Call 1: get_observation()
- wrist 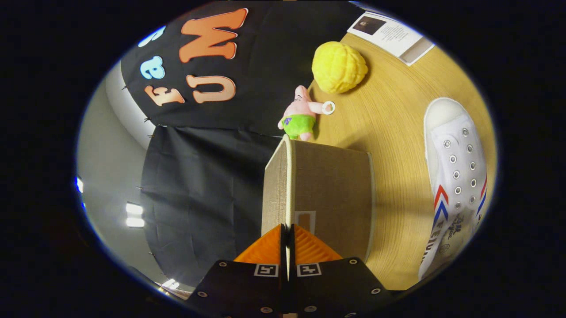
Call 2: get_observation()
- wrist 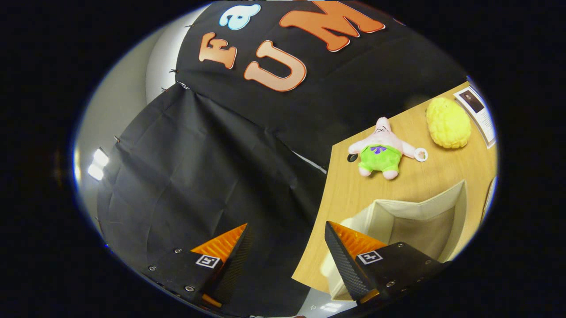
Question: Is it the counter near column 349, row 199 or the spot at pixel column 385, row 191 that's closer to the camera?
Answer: The spot at pixel column 385, row 191.

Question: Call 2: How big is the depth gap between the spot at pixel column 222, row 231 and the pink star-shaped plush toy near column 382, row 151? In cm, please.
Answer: Approx. 29.1 centimetres.

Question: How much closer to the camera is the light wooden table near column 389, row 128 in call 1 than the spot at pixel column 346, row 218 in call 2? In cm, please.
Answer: 22.6 centimetres.

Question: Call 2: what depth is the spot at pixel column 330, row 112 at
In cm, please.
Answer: Approx. 69.3 centimetres.

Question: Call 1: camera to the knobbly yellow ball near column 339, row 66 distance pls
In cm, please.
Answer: Approx. 21.3 centimetres.

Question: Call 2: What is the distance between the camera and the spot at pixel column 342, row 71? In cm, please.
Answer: Approx. 46.3 centimetres.

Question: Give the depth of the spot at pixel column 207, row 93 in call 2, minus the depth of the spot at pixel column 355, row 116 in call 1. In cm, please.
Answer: 52.8 centimetres.

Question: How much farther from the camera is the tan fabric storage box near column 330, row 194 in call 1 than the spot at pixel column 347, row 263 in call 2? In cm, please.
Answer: 11.8 centimetres.

